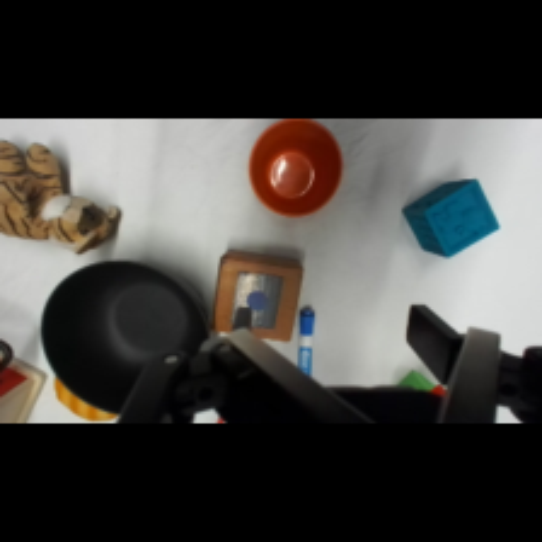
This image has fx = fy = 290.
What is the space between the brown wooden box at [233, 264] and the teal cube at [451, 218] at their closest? 4.9 inches
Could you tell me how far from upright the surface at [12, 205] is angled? 70°
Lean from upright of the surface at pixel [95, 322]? 47°
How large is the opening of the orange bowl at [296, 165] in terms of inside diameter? 2.9 inches
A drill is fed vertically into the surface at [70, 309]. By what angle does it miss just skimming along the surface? 22°
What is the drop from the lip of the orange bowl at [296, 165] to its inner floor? 3.0 inches
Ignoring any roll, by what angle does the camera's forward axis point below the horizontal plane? 78°
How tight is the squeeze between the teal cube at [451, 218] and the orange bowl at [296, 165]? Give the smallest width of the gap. 3.5 inches
